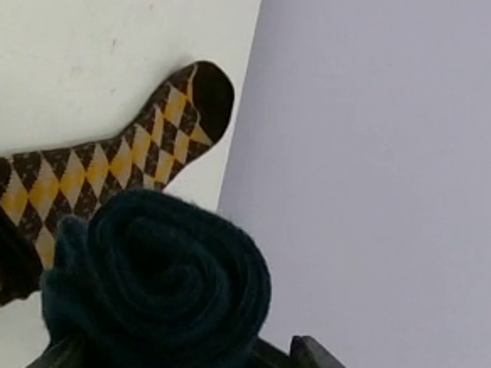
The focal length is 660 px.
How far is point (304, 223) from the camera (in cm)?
69.9
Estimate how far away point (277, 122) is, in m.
0.725
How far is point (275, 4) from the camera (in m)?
0.748
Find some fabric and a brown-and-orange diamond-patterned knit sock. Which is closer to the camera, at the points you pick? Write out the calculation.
Fabric: at (159, 281), depth ≈ 13.2 cm
Brown-and-orange diamond-patterned knit sock: at (5, 208), depth ≈ 34.4 cm
Compare the depths: 13.2 < 34.4
Answer: fabric
